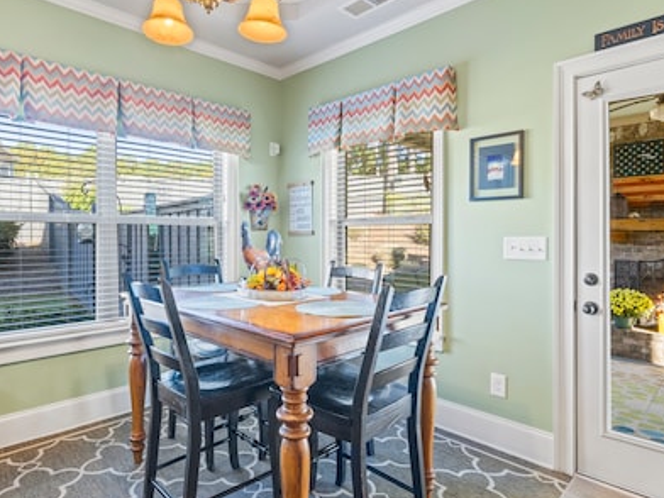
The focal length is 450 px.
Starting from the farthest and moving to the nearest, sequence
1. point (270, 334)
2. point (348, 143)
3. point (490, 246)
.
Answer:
point (348, 143) → point (490, 246) → point (270, 334)

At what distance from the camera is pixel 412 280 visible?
3139 mm

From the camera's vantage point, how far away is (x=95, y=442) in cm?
255

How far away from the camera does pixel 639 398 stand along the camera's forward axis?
224 centimetres

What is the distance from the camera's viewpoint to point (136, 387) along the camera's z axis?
7.63 ft

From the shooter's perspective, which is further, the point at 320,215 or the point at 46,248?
the point at 320,215

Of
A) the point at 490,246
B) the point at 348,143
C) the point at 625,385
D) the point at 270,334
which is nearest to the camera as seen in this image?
the point at 270,334

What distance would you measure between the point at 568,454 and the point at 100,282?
287 centimetres

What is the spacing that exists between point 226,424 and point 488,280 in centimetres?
166

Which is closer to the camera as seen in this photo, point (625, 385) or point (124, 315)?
point (625, 385)

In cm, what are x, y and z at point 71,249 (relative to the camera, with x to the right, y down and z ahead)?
(-166, 0, 278)

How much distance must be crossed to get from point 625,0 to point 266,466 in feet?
9.48

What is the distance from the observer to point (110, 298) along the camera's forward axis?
9.63 feet

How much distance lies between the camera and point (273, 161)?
3.87 meters

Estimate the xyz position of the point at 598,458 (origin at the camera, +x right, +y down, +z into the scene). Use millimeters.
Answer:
(1289, 1013, 2316)

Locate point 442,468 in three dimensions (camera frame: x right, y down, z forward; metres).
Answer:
(0.56, 1.13, 2.42)

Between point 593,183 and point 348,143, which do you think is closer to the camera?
point 593,183

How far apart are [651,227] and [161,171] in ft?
9.62

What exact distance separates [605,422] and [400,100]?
2.11 metres

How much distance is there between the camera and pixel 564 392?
240 cm

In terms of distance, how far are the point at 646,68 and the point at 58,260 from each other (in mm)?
3320

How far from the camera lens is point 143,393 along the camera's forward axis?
7.69ft

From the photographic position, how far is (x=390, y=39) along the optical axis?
10.1ft
